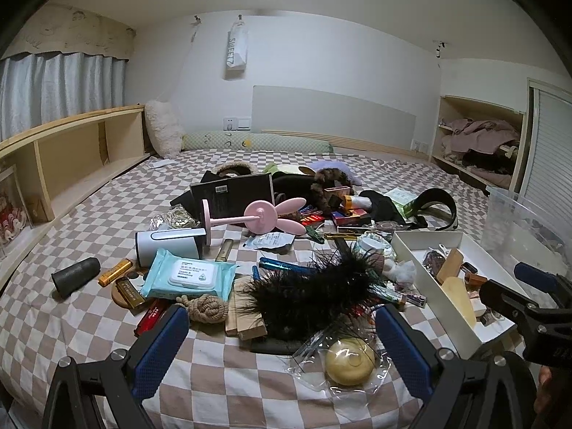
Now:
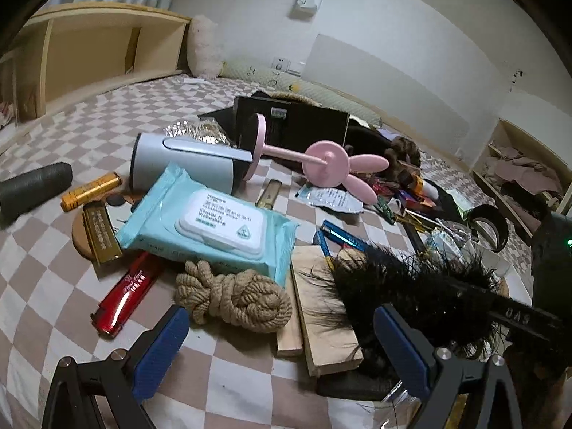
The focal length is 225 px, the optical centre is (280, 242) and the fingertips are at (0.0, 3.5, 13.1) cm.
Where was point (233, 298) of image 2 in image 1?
[198, 308]
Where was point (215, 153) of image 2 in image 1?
[182, 235]
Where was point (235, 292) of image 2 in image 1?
[198, 304]
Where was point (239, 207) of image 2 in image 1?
[200, 265]
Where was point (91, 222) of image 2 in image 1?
[123, 289]
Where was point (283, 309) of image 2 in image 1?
[221, 308]
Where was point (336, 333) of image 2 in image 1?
[250, 315]
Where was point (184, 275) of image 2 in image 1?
[176, 303]
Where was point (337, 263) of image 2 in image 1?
[258, 282]
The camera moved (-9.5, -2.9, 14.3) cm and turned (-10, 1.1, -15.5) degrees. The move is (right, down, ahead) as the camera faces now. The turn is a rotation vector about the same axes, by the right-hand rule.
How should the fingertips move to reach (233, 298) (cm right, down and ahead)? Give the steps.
Match in image 1: (198, 308)
Lens distortion: small
Without the rotation = (198, 308) rotated by (10, -1.1, 15.5) degrees = (186, 244)
Parallax in y = 244 - 298 = -54 px
Pixels from centre = 244 - 242 = 2 px
Depth = (focal length * move down - pixels from centre * move ahead) / parallax = (225 * (-2.9) - 2 * 14.3) / (-54) = (-652.5 - 28.6) / (-54) = -681.1 / (-54) = 12.6 cm
Right of the camera = (x - centre x) * depth / focal length = (233 - 280) * 12.6 / 225 = -2.6 cm
Down from the camera = (y - centre y) * depth / focal length = (298 - 242) * 12.6 / 225 = 3.1 cm
From the fingertips = (right, down, depth) - fingertips = (-2.6, 3.1, 12.6) - (0.0, 3.5, 13.1) = (-2.6, -0.4, -0.5) cm
Between the fingers? maybe
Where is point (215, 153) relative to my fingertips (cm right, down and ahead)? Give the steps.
Match in image 1: (182, 235)
Lens distortion: too large to triangulate
Depth by eye ≈ 22.1 cm
Right of the camera ≈ -7.0 cm
Down from the camera ≈ -9.7 cm
From the fingertips = (right, down, depth) - fingertips = (-7.0, -9.7, 22.1) - (0.0, 3.5, 13.1) = (-7.0, -13.2, 9.0) cm
Between the fingers? no
